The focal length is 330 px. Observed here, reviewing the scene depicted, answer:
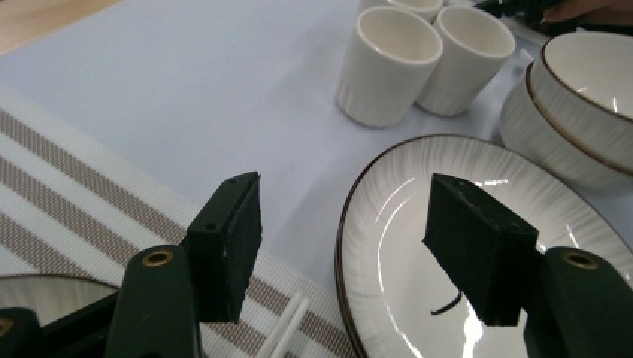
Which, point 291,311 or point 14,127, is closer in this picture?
point 291,311

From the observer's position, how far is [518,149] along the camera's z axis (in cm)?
22.6

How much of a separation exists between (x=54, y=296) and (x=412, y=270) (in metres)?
0.172

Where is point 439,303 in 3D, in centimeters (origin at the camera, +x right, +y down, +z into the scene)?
(6.8, 6.9, 17.9)

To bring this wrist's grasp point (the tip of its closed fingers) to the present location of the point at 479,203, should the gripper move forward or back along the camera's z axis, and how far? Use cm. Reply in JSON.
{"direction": "back", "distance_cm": 3.2}

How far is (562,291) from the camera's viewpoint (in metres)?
0.058

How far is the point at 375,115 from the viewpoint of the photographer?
9.59 inches

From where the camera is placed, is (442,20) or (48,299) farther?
(442,20)

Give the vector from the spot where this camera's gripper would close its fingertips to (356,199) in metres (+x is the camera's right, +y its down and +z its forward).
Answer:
(0.012, 0.003, 0.061)

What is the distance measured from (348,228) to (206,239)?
0.351 ft

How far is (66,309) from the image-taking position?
136 mm

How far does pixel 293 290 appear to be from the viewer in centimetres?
17.9

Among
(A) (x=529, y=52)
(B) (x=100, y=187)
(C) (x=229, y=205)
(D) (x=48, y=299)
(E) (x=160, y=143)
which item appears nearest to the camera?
(C) (x=229, y=205)

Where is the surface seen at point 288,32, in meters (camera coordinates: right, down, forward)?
(-0.027, -0.141, 0.309)

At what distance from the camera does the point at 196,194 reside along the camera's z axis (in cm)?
20.0

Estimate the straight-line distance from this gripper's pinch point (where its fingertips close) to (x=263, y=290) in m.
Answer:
0.091

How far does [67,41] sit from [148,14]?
6.9 centimetres

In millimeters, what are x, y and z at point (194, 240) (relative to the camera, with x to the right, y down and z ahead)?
(-26, 13, 68)

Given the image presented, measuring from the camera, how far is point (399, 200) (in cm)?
20.3

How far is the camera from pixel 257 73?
26.9 centimetres

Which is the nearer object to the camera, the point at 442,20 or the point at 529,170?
the point at 529,170

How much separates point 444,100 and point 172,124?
210mm

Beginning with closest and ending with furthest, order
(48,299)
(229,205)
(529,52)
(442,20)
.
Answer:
1. (229,205)
2. (48,299)
3. (442,20)
4. (529,52)

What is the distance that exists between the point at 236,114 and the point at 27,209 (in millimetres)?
135

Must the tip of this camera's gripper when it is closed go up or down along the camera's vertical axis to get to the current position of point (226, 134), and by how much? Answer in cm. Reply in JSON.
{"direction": "up", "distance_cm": 3.9}

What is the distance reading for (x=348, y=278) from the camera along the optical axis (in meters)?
0.155

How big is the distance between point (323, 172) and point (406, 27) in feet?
0.409
